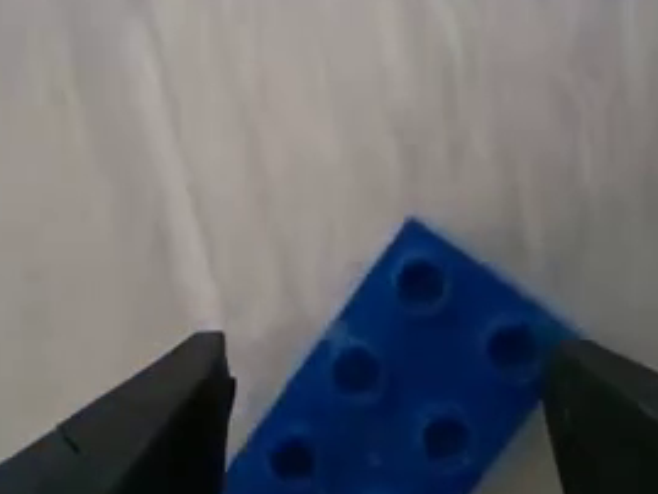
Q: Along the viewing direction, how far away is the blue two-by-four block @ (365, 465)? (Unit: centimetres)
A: 10.8 centimetres
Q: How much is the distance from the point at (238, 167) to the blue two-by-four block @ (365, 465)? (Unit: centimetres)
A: 5.9 centimetres
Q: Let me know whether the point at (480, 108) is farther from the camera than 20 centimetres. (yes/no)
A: no
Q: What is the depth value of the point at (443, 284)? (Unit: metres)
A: 0.108 metres
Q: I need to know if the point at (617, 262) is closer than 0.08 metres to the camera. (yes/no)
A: no
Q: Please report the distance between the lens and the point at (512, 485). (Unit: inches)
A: 5.1 inches
